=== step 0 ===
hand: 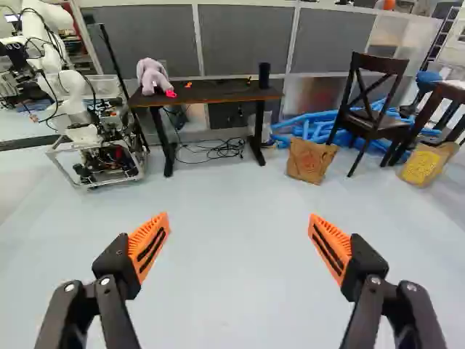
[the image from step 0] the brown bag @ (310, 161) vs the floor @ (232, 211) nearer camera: floor
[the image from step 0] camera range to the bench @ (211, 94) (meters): 1.26
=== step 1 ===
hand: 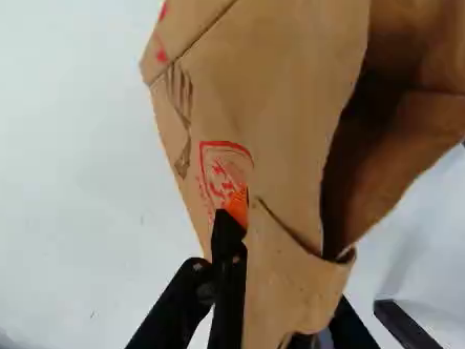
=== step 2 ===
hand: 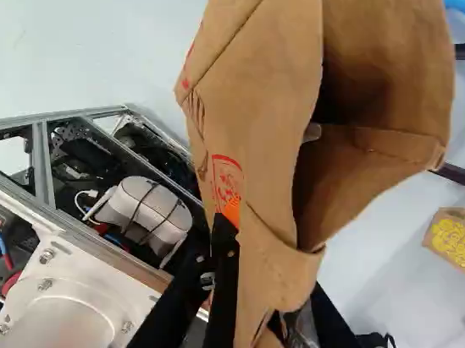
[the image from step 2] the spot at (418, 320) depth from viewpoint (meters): 1.11
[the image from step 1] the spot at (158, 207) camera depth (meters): 0.39
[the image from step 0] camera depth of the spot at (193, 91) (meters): 1.31
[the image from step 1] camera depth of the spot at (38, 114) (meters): 0.34
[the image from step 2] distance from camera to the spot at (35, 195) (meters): 0.26
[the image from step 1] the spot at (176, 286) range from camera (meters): 0.12
